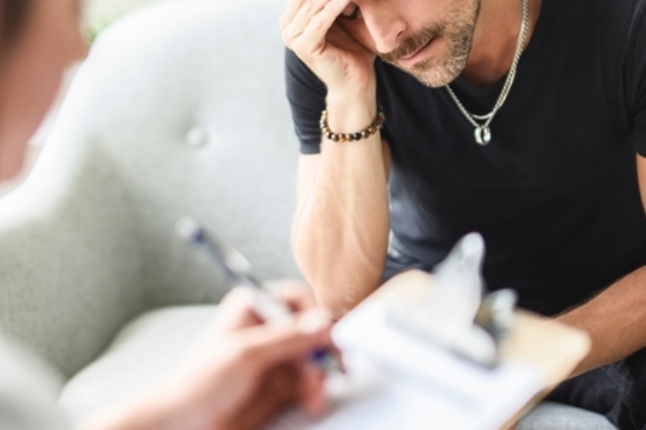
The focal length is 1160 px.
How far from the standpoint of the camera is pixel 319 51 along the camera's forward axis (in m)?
1.51

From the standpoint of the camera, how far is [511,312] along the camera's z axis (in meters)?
1.01

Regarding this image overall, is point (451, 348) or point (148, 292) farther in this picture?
point (148, 292)

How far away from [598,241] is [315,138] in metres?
0.41

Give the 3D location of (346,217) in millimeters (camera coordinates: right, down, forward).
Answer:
(31, 2, 1582)

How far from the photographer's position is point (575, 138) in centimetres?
158

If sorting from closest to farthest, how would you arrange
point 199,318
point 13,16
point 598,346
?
point 13,16 < point 598,346 < point 199,318

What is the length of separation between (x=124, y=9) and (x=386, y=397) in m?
1.81

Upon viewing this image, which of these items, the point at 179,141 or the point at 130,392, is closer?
the point at 130,392

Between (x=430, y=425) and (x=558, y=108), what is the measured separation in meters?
0.79

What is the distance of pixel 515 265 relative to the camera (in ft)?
5.44

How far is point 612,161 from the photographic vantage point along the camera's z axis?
1.60 meters

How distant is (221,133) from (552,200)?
60 cm

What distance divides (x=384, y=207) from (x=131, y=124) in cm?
56

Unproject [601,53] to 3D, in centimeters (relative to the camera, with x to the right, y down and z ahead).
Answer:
(36, -21, 155)

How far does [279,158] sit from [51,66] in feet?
4.07

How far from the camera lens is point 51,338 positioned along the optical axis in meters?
1.66

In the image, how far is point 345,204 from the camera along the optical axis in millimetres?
1579

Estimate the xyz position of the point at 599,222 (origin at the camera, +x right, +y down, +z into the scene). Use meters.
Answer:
(0.37, 0.01, 1.64)

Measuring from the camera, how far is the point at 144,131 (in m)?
1.95

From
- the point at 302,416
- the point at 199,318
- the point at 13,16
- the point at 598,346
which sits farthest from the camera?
the point at 199,318

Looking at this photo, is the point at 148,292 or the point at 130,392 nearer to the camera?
the point at 130,392

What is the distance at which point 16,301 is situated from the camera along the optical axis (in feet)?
5.23
